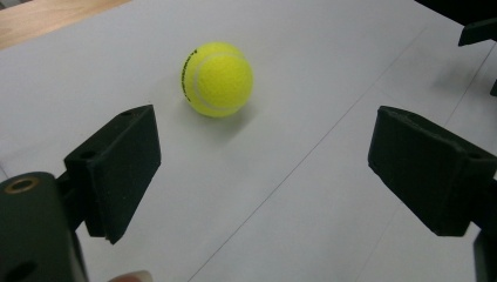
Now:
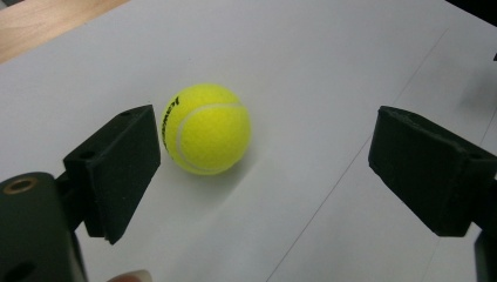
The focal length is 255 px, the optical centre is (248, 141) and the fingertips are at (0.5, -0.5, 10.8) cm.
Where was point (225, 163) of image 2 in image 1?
[232, 103]
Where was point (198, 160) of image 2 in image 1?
[210, 96]
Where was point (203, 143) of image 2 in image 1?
[215, 81]
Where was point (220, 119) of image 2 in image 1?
[229, 63]
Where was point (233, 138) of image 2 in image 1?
[239, 80]
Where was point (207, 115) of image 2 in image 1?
[219, 59]
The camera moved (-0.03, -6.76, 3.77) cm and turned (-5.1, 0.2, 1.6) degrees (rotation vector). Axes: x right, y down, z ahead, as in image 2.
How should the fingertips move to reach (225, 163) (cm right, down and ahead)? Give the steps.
Same point in image 1: (232, 103)
Lens distortion: small
Corrected for the turn = (232, 103) rotated by (5.1, -0.2, -1.6) degrees = (229, 80)
Shift in y = 80 - 163 = -83 px
Pixels from centre = 80 - 141 = -61 px
Depth = (focal length · move down - pixels from centre · move ahead) / shift = (255 · (-6.76) - (-61) · 3.77) / (-83) = (-1723.8 - (-229.97)) / (-83) = -1493.83 / (-83) = 18.0 cm
Right of the camera = (x - centre x) · depth / focal length = (225 - 248) · 18.0 / 255 = -1.6 cm
Down from the camera = (y - centre y) · depth / focal length = (163 - 141) · 18.0 / 255 = 1.6 cm
Offset = (right, down, depth) - fingertips = (-1.6, 1.6, 18.0) - (0.5, -0.5, 10.8) = (-2.1, 2.1, 7.2) cm
Between the fingers? no
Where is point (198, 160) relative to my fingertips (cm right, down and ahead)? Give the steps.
Same point in image 1: (210, 96)
Lens distortion: small
Corrected for the turn = (210, 96) rotated by (5.1, -0.2, -1.6) degrees = (207, 73)
Shift in y = 73 - 160 = -87 px
Pixels from centre = 73 - 141 = -68 px
Depth = (focal length · move down - pixels from centre · move ahead) / shift = (255 · (-6.76) - (-68) · 3.77) / (-87) = (-1723.8 - (-256.36)) / (-87) = -1467.44 / (-87) = 16.9 cm
Right of the camera = (x - centre x) · depth / focal length = (198 - 248) · 16.9 / 255 = -3.3 cm
Down from the camera = (y - centre y) · depth / focal length = (160 - 141) · 16.9 / 255 = 1.3 cm
Offset = (right, down, depth) - fingertips = (-3.3, 1.3, 16.9) - (0.5, -0.5, 10.8) = (-3.8, 1.8, 6.1) cm
Between the fingers? no
